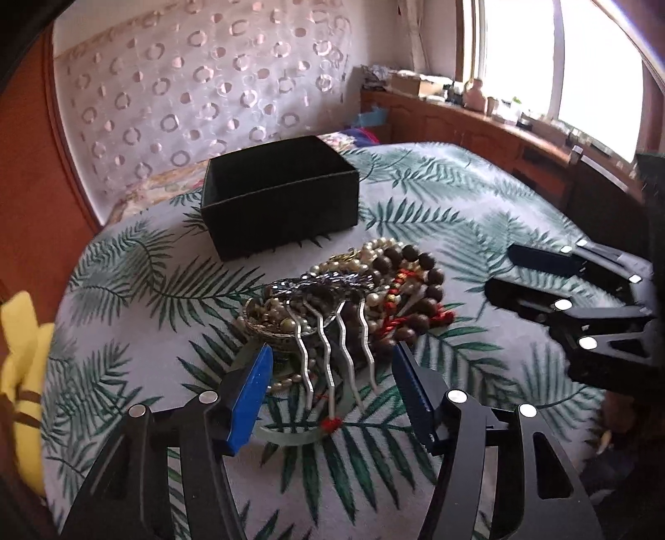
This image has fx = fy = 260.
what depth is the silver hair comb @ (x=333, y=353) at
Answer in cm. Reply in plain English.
Relative to the camera, the silver hair comb @ (x=333, y=353) sits at a depth of 14.6 centimetres.
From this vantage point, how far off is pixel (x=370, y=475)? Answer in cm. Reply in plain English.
In camera coordinates, pixel (x=370, y=475) has a depth of 10.2 centimetres.
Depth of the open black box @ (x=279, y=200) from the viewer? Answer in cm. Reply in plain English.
The distance between the lens and the open black box @ (x=279, y=200) is 18.3 centimetres.
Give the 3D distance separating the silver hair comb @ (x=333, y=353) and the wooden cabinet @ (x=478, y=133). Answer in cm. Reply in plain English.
The silver hair comb @ (x=333, y=353) and the wooden cabinet @ (x=478, y=133) are 147.9 centimetres apart.
